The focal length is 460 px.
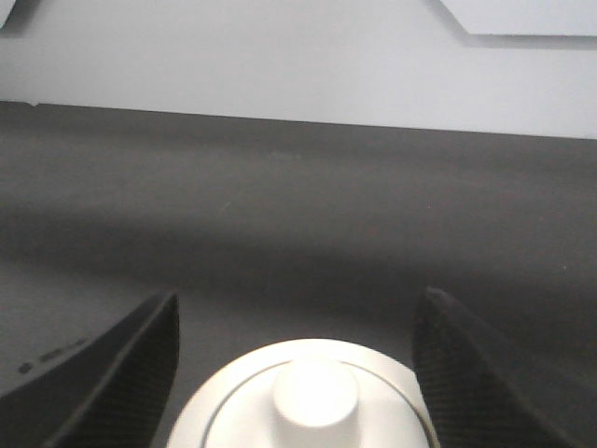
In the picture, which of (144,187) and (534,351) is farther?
(144,187)

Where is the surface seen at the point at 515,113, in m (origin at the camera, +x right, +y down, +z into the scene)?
(0.285, -0.126, 0.614)

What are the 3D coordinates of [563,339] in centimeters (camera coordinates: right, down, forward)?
(16.0, 7.9, 28.1)

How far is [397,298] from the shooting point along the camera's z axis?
1.034 feet

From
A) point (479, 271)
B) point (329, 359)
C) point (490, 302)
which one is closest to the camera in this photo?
point (329, 359)

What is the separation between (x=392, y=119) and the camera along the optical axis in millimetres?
665

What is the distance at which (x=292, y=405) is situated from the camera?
0.12 metres

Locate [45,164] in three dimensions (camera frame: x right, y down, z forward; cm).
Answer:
(-30.4, -5.3, 55.4)

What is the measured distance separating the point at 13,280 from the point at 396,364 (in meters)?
0.31

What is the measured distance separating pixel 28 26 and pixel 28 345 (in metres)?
0.69

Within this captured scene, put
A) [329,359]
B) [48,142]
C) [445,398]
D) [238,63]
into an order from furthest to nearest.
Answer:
1. [238,63]
2. [48,142]
3. [329,359]
4. [445,398]

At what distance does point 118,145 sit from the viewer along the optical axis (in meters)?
0.62

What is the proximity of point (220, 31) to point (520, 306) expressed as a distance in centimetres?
55.6

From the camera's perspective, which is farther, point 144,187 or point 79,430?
point 144,187

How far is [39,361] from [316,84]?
51.8 cm

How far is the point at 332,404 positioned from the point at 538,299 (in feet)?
0.82

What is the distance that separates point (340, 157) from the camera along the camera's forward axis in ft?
1.83

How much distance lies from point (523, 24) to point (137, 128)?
0.53 metres

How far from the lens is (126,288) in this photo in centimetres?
32.9

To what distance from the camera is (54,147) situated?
2.000 ft

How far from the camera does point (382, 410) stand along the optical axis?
133mm

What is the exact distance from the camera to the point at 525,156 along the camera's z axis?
0.55 metres
